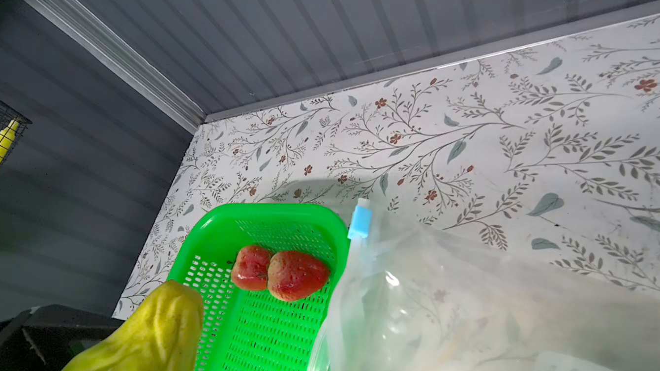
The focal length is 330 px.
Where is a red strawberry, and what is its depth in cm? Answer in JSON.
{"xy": [297, 274], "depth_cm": 39.2}
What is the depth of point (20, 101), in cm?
57.8
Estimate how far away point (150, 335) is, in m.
0.162
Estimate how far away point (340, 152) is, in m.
0.506
